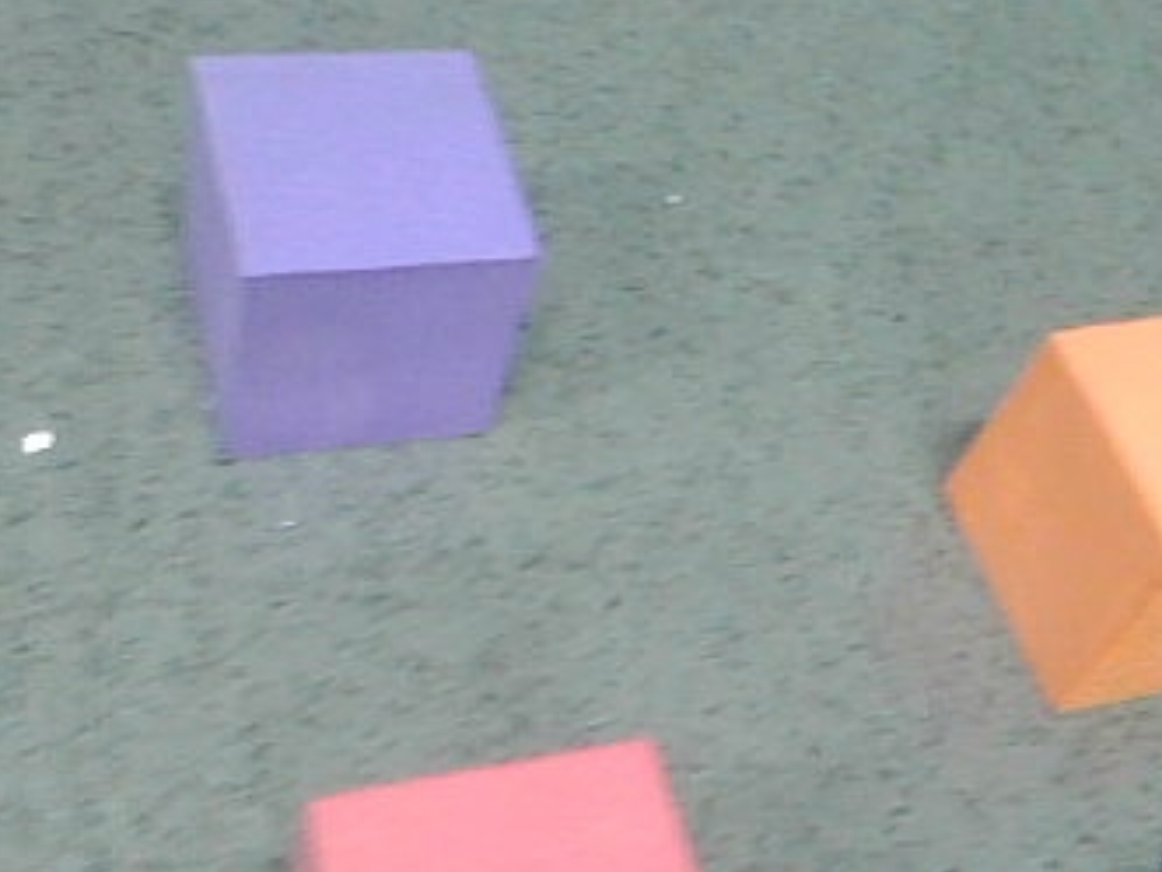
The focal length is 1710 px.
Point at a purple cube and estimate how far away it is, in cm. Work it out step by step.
Position in the image: (362, 236)
Edge pixels: (365, 54), (365, 443)
Size in pixels = 443 − 54 = 389 px
Real size ≈ 8.3 cm
Distance from the camera = focal length × real size ÷ size in pixels = 1710 × 8.3 ÷ 389 = 36.5 cm
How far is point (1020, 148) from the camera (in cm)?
48.8
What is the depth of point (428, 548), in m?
0.370
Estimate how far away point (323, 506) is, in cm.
37.1
